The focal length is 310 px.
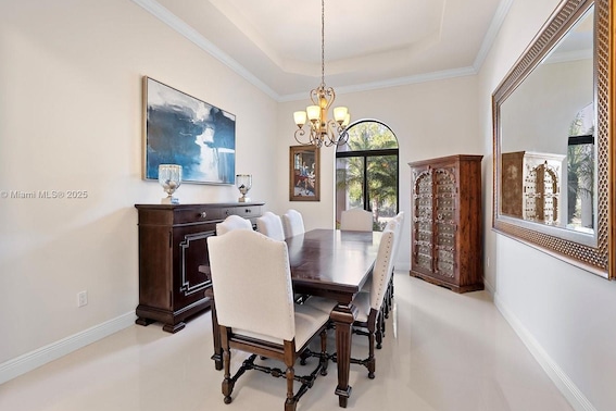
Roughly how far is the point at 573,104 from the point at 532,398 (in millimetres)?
1688

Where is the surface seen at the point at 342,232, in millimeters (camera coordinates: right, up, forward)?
(407, -313, 3719)

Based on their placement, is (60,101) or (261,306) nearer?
(261,306)

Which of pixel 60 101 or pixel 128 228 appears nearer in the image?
pixel 60 101

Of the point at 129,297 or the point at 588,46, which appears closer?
the point at 588,46

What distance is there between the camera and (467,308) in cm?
337

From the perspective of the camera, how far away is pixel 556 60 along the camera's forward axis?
6.35 ft

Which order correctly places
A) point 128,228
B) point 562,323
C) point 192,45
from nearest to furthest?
point 562,323 < point 128,228 < point 192,45

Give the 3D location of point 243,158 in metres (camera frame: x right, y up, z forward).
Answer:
(-0.97, 0.72, 4.58)

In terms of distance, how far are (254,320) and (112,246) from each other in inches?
67.5

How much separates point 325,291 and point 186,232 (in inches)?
62.7

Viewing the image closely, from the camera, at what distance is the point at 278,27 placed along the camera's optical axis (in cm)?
363

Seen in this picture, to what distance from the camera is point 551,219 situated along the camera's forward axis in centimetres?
201

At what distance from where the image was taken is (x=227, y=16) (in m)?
3.12

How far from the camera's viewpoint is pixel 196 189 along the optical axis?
141 inches

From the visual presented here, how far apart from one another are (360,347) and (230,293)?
1313 millimetres

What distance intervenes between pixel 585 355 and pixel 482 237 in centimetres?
249

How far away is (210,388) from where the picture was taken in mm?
1893

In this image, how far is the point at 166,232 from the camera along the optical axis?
2.68 metres

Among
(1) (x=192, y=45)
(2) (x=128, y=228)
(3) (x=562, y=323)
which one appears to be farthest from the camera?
(1) (x=192, y=45)

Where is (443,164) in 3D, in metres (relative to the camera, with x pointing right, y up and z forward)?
(1.76, 0.54, 4.09)

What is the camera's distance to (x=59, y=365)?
6.89ft

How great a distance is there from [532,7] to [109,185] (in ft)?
12.0
